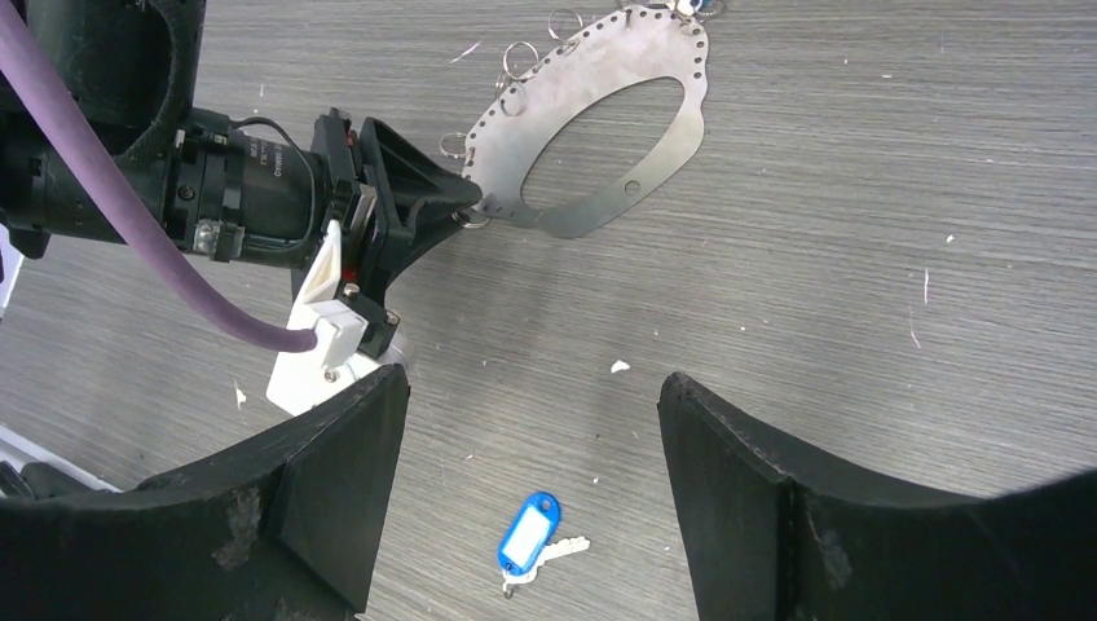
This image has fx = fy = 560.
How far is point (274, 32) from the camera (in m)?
0.457
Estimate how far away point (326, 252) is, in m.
0.224
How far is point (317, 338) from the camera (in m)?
0.202
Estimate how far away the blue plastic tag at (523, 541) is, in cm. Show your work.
Actual size: about 5.0 cm
Edge pixels: (505, 572), (551, 496)
Size in pixels = sqrt((551 - 505)^2 + (572 - 496)^2) = 89 px
Distance from the camera = focal length * actual size / size in pixels = 560 * 5.0 / 89 = 31.5 cm
